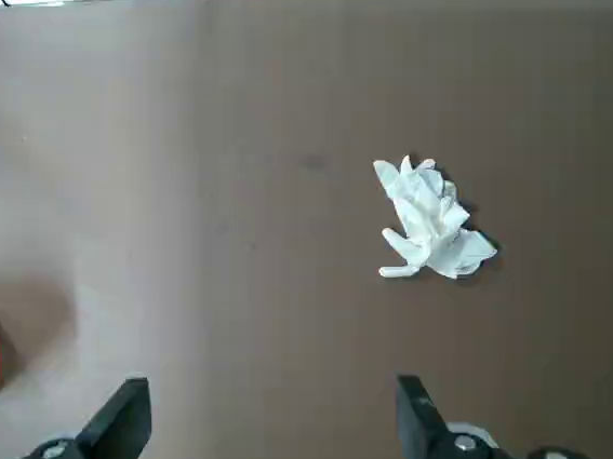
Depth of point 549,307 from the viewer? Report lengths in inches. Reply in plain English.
Close to 24.7 inches.
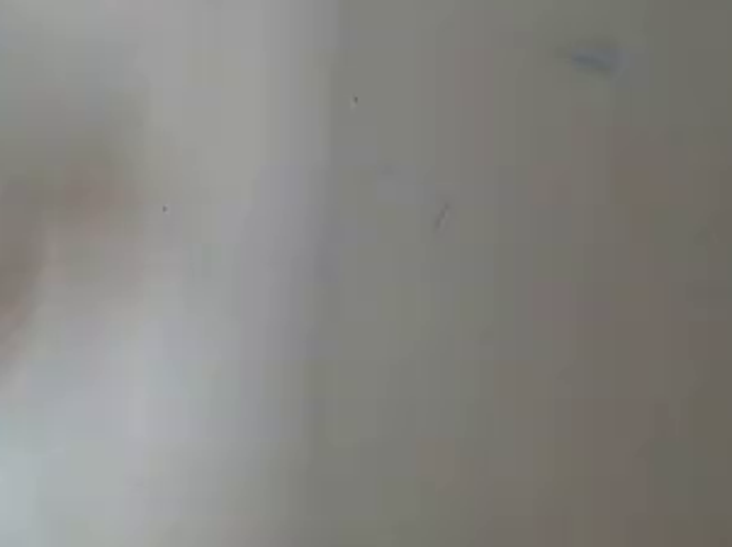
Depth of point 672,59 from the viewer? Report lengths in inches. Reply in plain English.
Close to 24.4 inches.
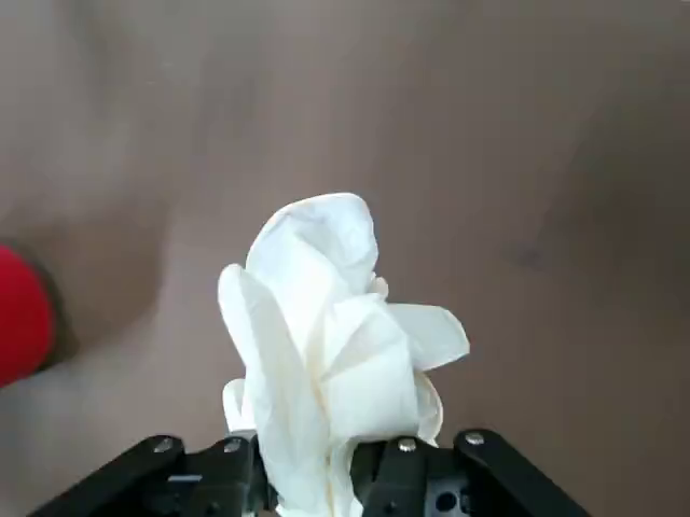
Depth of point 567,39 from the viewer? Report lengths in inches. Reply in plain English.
Close to 15.1 inches.
